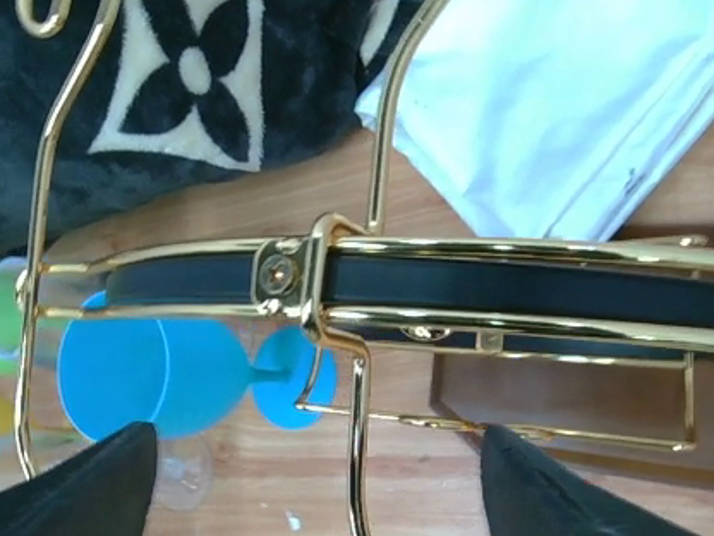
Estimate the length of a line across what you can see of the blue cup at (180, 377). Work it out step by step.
Physical span ≈ 10.8 cm
Opposite edges: (57, 380), (251, 376)
Apparent span = √((251 − 57)² + (380 − 376)²) = 194 px
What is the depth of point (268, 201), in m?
0.51
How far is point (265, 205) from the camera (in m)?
0.51
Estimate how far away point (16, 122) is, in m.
0.38
